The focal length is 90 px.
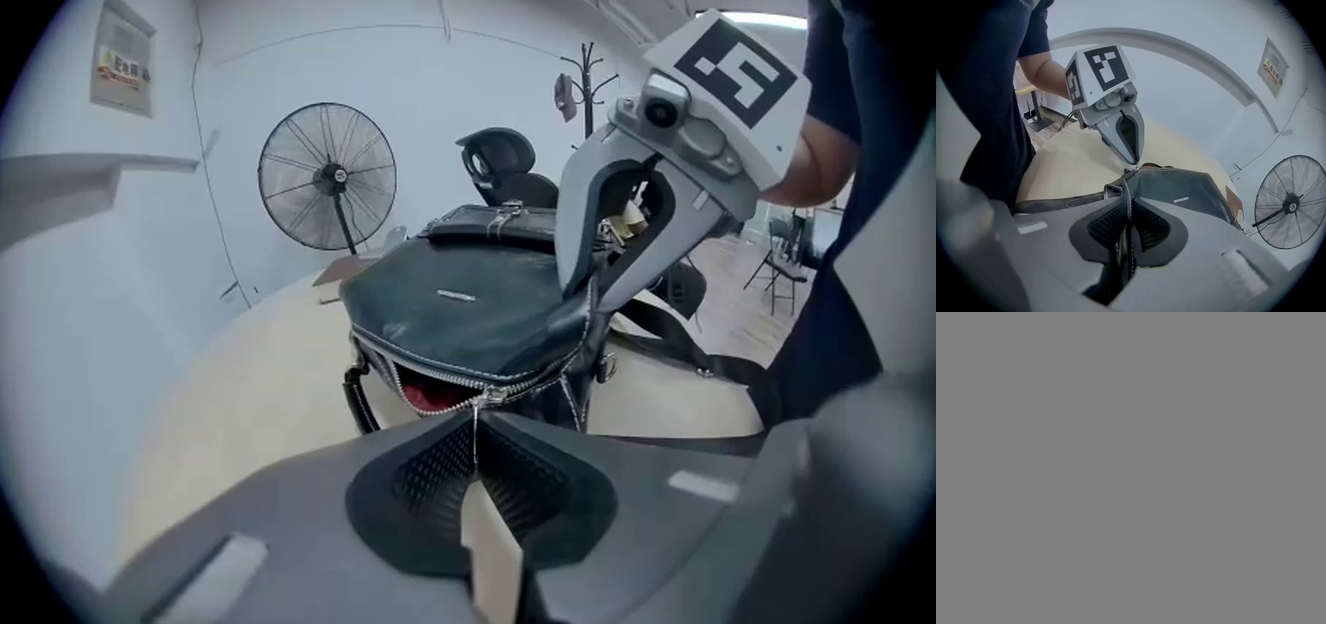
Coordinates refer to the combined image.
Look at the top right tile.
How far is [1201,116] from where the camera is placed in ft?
2.727

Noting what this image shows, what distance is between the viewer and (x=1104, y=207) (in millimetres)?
77

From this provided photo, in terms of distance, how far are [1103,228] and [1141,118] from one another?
18.3 cm

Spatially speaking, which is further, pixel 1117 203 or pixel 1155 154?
pixel 1155 154

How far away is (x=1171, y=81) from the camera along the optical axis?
0.731 m

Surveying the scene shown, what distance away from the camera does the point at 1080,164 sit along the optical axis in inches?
9.55

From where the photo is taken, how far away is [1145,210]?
8.0cm

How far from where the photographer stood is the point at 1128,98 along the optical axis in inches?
5.21

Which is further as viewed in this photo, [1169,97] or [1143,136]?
[1169,97]

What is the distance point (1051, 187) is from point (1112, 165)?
174 mm

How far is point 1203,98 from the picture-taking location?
71.9 cm

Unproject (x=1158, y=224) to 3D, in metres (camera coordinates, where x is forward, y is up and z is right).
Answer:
(0.063, -0.059, 0.022)

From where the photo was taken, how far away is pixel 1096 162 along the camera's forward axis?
0.265 m

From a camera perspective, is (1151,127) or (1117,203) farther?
(1151,127)

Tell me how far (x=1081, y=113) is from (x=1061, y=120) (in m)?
1.640

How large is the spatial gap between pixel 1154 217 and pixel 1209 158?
0.675m

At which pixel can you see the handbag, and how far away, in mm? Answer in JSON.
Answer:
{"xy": [1179, 186], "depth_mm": 150}

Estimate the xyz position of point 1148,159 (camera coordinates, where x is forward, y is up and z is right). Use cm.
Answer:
(33.8, -2.4, 6.5)
